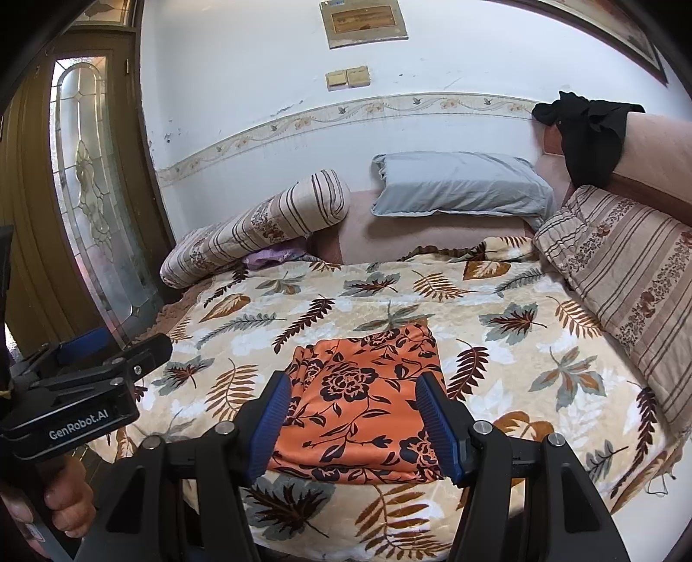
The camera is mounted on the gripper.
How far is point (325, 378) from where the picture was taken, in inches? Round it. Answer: Approx. 15 inches
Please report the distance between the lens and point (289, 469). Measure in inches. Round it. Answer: Approx. 11 inches
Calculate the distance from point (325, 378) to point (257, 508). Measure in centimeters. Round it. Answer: Approx. 22 centimeters
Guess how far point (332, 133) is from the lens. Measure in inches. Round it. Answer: Approx. 36 inches
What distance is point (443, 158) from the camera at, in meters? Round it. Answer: Approx. 0.78 meters
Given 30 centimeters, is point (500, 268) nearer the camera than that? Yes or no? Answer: No
